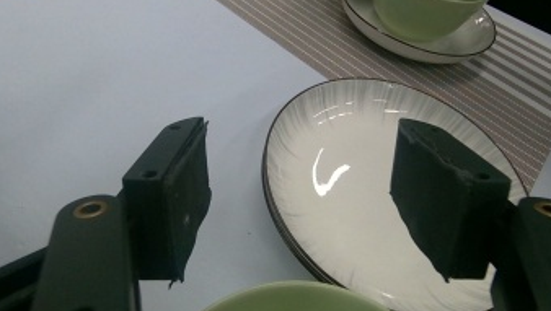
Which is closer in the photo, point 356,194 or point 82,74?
point 356,194

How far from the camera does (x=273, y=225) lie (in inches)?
9.38

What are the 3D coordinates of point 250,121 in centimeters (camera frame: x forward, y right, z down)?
(29.0, -2.1, -2.8)

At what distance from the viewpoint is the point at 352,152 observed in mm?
272

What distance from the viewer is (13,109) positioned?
261mm

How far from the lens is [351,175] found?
0.261 meters

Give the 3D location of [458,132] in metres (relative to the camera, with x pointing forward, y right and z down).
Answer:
(0.275, 0.144, -0.018)

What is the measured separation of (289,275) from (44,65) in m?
0.261

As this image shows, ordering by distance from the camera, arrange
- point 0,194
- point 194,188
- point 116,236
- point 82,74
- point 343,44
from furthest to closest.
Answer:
point 343,44 > point 82,74 > point 0,194 > point 194,188 > point 116,236

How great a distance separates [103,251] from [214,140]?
213 mm

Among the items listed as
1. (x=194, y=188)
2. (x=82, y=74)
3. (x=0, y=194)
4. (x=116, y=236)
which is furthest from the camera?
(x=82, y=74)

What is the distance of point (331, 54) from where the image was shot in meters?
0.361

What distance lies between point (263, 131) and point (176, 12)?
177 millimetres

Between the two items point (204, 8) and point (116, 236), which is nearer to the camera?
point (116, 236)

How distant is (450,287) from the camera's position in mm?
212

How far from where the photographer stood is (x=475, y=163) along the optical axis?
0.080 meters

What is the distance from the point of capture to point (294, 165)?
0.248 meters

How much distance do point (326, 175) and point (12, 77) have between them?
0.259m

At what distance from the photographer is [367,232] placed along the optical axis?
0.235m

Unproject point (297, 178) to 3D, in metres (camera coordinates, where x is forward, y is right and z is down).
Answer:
(0.244, 0.015, 0.016)

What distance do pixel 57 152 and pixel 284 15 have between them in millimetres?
267

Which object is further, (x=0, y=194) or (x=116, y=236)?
(x=0, y=194)

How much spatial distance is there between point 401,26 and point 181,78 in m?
0.233
